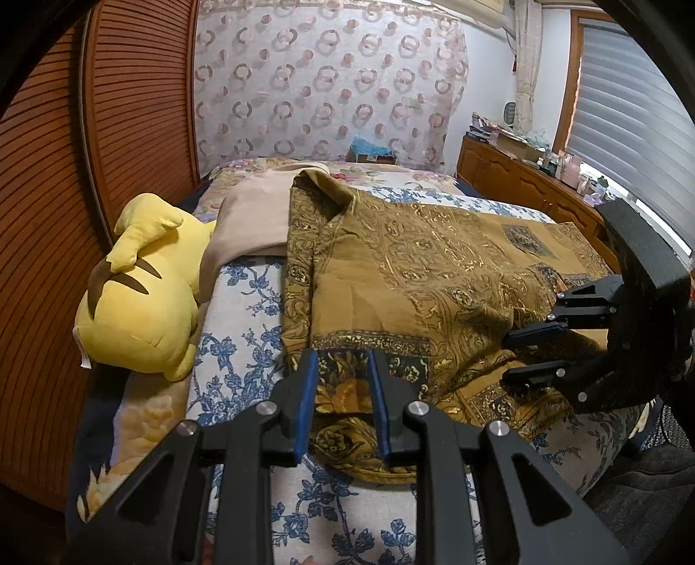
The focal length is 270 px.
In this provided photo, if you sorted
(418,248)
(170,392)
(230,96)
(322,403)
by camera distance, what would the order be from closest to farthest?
(322,403) → (418,248) → (170,392) → (230,96)

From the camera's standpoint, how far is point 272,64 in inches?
55.28

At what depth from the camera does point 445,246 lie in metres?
0.300

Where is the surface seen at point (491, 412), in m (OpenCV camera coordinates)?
(0.101, 0.085, 0.150)

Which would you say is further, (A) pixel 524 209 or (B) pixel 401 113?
(B) pixel 401 113

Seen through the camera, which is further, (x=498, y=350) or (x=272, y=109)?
(x=272, y=109)

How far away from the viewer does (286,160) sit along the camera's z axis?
1.368 m

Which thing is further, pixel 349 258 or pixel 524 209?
pixel 524 209

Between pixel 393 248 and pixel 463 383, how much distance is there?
0.146 metres

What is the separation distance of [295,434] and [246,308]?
0.161m

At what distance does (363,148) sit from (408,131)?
0.442m

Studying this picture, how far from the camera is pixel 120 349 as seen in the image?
301 mm

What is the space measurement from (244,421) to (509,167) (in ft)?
7.102

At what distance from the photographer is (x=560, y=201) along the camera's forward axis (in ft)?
3.829

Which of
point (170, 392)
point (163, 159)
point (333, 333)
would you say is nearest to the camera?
point (333, 333)

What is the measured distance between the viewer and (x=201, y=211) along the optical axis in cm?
75.5

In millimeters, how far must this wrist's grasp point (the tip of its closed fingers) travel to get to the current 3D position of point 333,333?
32

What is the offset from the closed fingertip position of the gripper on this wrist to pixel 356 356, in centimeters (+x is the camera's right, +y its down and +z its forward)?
(0.7, 0.3, 1.7)

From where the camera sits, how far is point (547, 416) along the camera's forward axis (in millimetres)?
145

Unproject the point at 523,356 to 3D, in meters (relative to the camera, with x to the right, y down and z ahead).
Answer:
(0.156, 0.058, 0.191)

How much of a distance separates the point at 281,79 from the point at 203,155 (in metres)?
0.864

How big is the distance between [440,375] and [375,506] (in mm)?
88

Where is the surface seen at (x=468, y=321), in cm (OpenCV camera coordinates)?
(8.9, 2.3, 17.5)

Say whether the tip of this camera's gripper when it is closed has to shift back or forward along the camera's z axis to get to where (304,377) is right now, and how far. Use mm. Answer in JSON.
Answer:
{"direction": "back", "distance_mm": 36}

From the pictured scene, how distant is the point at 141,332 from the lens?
324mm

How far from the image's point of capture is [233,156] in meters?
1.842

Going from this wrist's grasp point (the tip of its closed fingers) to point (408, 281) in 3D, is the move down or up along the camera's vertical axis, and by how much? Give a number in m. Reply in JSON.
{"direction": "up", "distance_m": 0.041}
